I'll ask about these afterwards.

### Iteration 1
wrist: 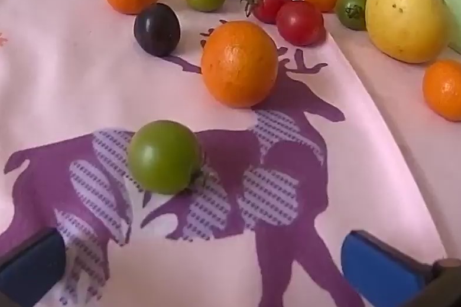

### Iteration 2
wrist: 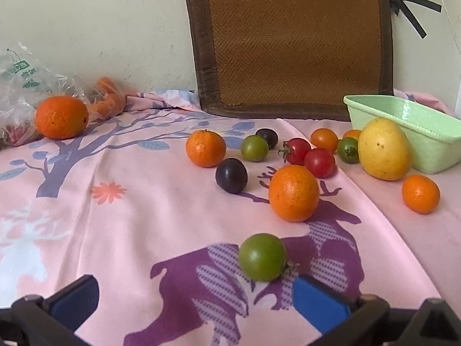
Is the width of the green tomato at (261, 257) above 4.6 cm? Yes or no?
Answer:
no
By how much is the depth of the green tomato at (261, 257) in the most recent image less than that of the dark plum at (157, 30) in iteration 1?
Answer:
6.7 cm
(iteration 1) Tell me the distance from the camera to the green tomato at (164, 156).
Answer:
16.1 cm
